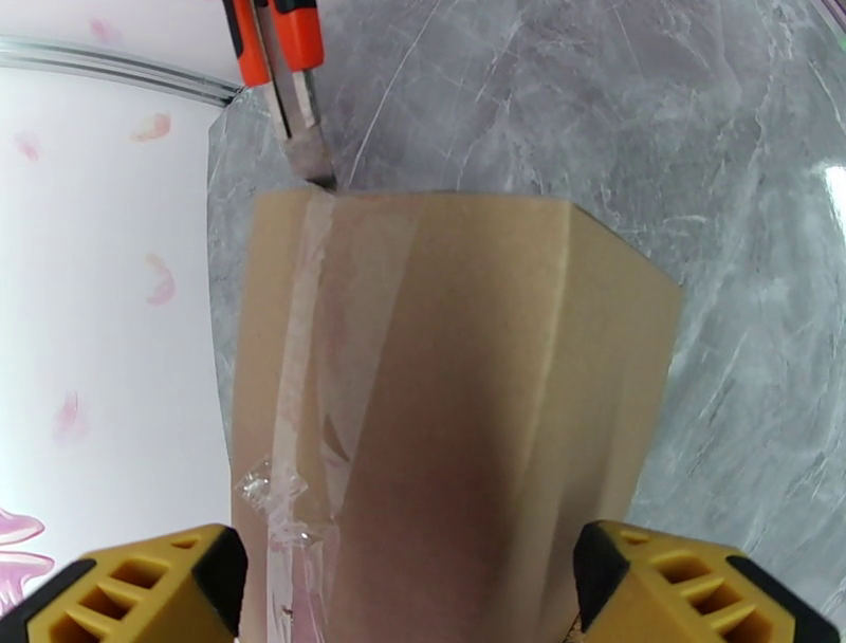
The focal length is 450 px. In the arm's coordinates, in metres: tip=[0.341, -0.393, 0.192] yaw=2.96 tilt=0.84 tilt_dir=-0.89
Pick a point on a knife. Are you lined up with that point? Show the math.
Knife: at (277, 41)
Spot straight below the gripper: (457, 532)
Error right in the image ≈ -0.043 m
Error up in the image ≈ 0.136 m
Image right, in the arm's axes = (cos(yaw), sin(yaw)) = (cos(2.96), sin(2.96)) = (-0.984, 0.181)
Image up, in the arm's axes = (-sin(yaw), cos(yaw)) = (-0.181, -0.984)
Move = error right · image right + error up · image up = -0.043 · (-0.984, 0.181) + 0.136 · (-0.181, -0.984) = (0.018, -0.142) m
New position = tip + move = (0.341, -0.393) + (0.018, -0.142) = (0.359, -0.535) m
Distance to move = √(0.018² + (-0.142)²) = 0.143 m
Lined up (within 0.02 m)? 0.143 ≥ 0.02, so no
